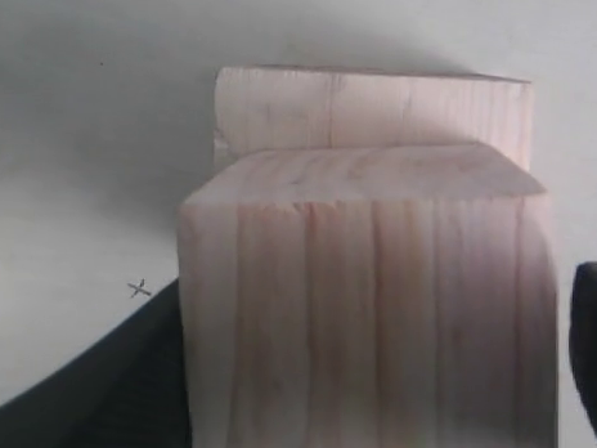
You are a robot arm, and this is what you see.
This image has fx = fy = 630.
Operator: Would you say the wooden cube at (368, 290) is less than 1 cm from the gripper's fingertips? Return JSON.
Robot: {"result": false}
